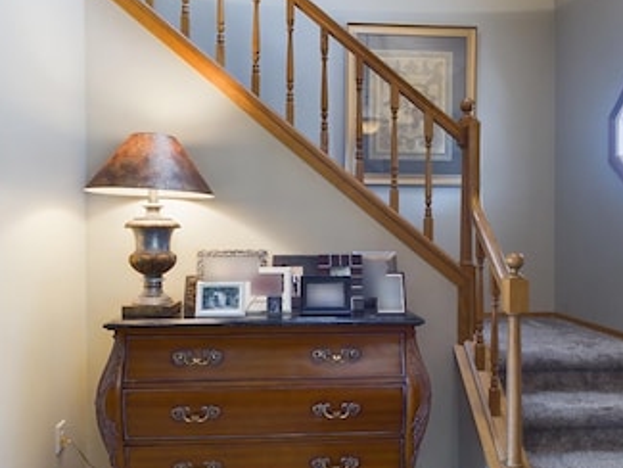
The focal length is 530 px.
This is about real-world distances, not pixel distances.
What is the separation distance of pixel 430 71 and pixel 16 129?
261 centimetres

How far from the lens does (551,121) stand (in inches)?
143

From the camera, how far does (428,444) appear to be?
2595 millimetres

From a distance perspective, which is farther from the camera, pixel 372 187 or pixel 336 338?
pixel 372 187

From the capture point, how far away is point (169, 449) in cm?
203

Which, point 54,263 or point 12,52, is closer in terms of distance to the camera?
point 12,52

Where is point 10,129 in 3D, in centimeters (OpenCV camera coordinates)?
(-102, -36, 181)

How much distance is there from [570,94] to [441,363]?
209cm

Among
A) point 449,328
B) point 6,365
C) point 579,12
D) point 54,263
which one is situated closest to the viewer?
point 6,365

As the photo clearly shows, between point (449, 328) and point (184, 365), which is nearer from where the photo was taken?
point (184, 365)

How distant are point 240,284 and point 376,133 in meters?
1.77

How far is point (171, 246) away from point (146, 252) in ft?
0.85

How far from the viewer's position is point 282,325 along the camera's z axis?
2.05 metres

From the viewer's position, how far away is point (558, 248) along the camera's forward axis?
142 inches

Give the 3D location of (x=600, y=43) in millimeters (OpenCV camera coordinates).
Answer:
(1740, -1150, 3120)

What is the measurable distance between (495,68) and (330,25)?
156 cm

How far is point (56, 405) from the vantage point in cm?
219

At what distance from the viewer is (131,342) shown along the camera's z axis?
6.64ft

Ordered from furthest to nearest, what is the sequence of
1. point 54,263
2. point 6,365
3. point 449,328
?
1. point 449,328
2. point 54,263
3. point 6,365

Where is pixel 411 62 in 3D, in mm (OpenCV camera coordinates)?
(676, -1164, 3540)

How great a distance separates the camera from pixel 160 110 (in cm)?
249

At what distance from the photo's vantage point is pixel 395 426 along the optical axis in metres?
2.07

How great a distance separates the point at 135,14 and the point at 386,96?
1714mm
